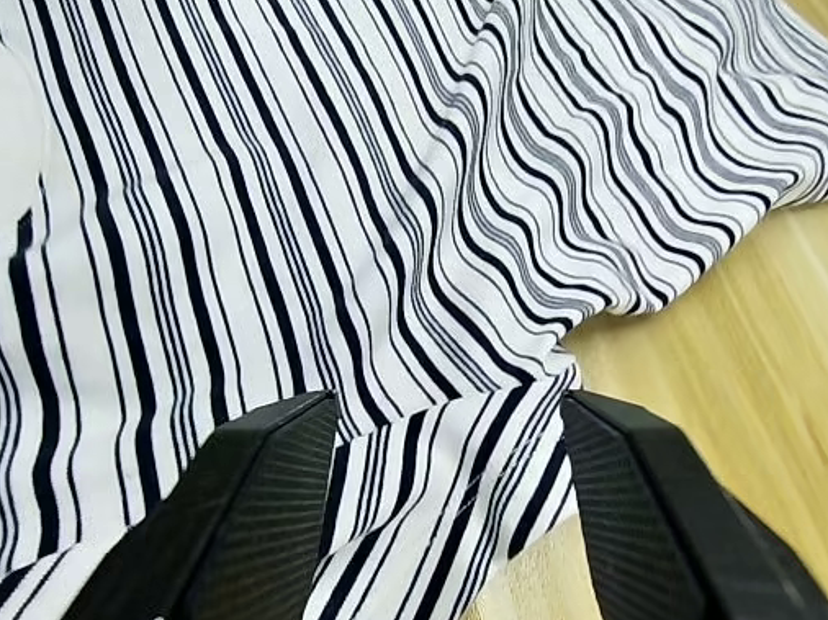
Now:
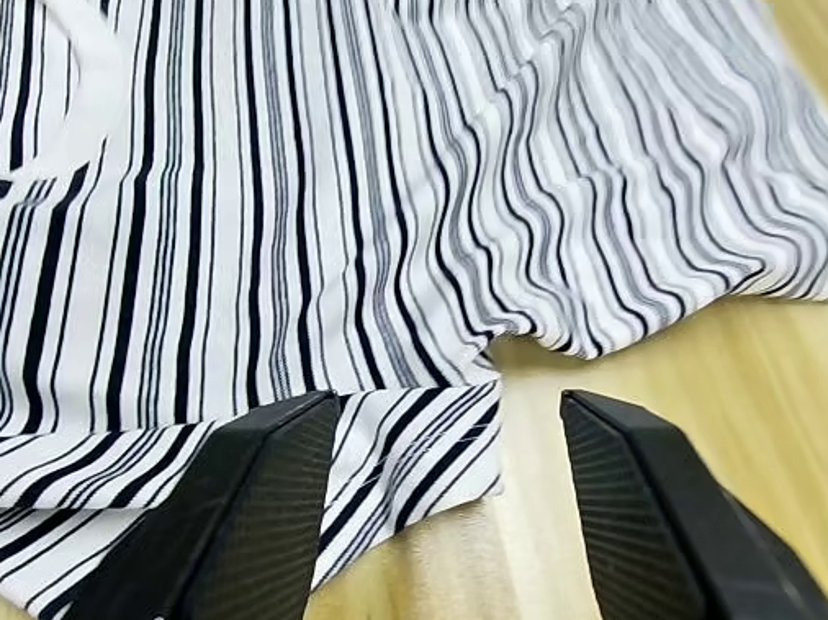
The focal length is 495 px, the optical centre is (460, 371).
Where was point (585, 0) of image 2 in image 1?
out of view
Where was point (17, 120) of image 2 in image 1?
out of view
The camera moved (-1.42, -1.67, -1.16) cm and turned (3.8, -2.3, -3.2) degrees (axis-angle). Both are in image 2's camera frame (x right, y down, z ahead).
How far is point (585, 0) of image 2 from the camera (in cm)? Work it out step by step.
Match in image 1: out of view, so can't triangulate
Depth by eye: about 25.1 cm
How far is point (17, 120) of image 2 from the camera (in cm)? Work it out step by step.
Match in image 1: out of view, so can't triangulate
Depth by eye: about 16.8 cm
